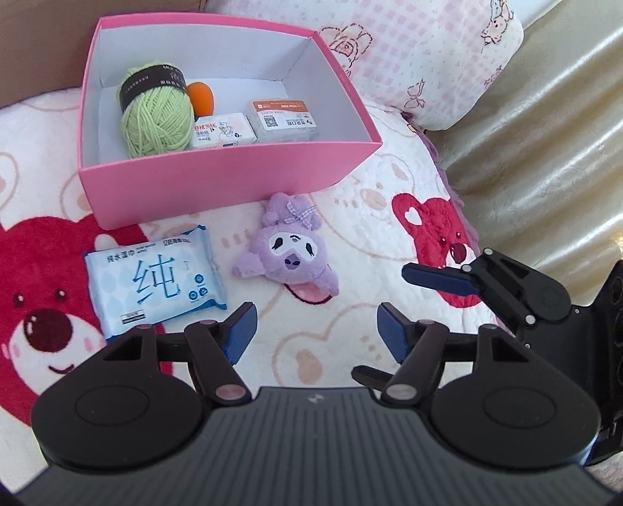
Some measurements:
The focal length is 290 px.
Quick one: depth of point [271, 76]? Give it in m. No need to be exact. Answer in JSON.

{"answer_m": 0.39}

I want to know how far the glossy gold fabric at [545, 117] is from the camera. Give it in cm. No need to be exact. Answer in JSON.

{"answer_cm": 56}

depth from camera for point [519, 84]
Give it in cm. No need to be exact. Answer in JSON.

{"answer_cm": 56}

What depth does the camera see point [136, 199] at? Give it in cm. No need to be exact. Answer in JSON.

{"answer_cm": 20}

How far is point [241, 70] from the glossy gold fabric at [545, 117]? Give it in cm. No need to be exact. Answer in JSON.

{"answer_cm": 78}

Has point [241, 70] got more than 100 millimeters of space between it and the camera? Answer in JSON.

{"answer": true}

